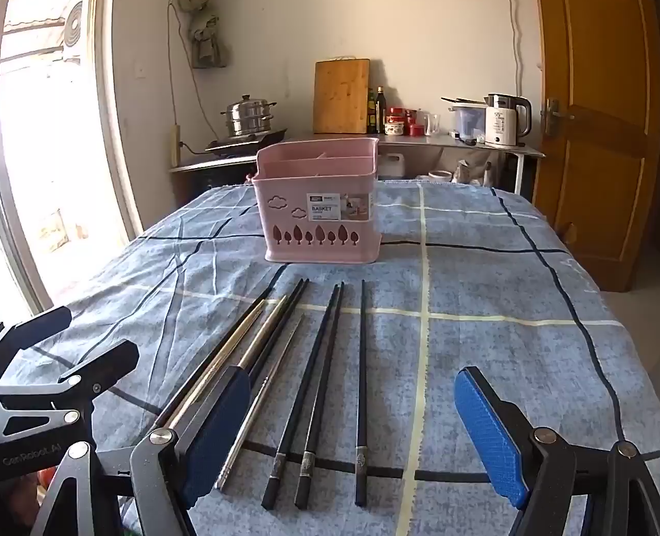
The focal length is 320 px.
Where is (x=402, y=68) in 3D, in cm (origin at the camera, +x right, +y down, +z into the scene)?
(37.3, -110.0, 144.7)

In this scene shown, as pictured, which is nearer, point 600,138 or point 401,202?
point 401,202

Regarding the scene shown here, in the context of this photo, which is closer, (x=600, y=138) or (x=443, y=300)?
(x=443, y=300)

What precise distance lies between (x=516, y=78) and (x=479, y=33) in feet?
1.063

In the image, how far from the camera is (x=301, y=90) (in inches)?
64.87

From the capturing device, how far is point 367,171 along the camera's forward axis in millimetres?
374

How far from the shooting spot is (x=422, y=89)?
147.6 centimetres

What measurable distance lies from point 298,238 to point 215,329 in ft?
0.521

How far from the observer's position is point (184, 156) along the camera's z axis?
162.2cm

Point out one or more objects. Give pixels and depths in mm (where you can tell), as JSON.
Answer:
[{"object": "counter", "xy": [455, 142], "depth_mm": 1257}, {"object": "wooden door", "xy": [599, 98]}, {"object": "pink plastic utensil basket", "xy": [321, 211], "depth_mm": 368}]

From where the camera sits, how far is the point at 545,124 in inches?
42.66

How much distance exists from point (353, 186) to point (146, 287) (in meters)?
0.302

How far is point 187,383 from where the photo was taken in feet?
0.773

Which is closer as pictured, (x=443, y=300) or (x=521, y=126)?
(x=443, y=300)

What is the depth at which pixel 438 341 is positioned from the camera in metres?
0.252

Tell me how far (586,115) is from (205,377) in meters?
1.682

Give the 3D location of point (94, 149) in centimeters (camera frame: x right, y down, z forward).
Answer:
(-121.6, -63.1, 121.4)

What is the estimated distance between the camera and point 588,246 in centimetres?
127.0
